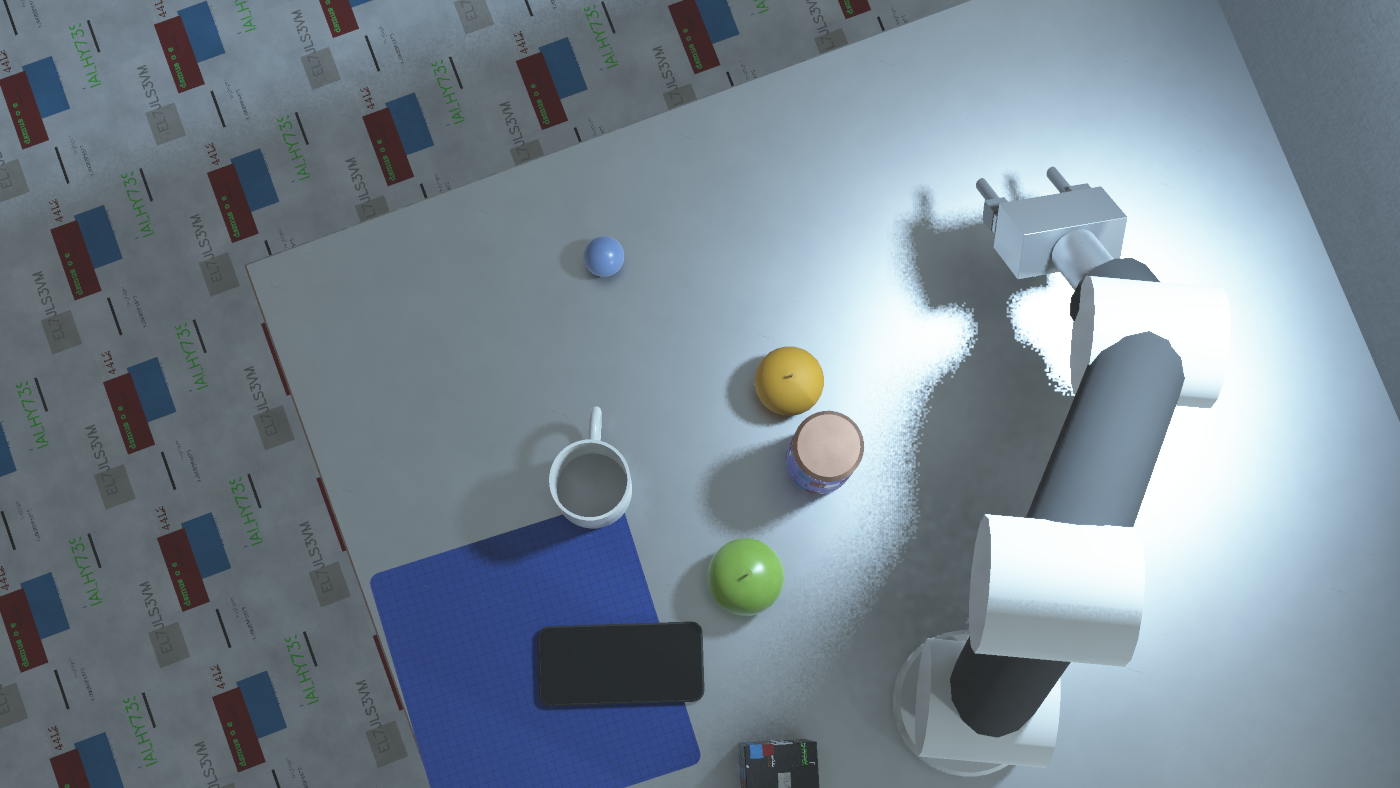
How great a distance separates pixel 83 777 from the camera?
2781 millimetres

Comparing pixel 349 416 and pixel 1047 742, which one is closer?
pixel 1047 742

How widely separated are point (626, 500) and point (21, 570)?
1180 mm

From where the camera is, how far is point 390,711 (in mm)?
2799

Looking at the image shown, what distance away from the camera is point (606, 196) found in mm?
2105

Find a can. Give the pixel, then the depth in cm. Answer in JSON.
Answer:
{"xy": [824, 452], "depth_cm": 194.8}

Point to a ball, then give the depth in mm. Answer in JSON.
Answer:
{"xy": [603, 256], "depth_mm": 2056}

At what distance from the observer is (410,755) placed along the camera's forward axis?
2791mm

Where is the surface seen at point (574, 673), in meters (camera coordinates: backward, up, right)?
(-2.028, -0.267, -0.120)

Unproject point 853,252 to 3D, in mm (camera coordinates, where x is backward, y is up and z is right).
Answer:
(-2100, 140, 152)

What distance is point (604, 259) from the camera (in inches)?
80.95

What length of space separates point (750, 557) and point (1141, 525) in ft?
1.282

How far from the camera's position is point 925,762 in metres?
2.009

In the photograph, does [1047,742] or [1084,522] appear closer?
[1084,522]

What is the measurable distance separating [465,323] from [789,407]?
1.087 feet

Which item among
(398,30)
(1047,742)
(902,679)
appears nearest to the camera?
(1047,742)

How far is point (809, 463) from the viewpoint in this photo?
1.946 m

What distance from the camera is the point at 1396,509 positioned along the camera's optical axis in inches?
81.55

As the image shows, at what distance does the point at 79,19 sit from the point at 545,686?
1.399m
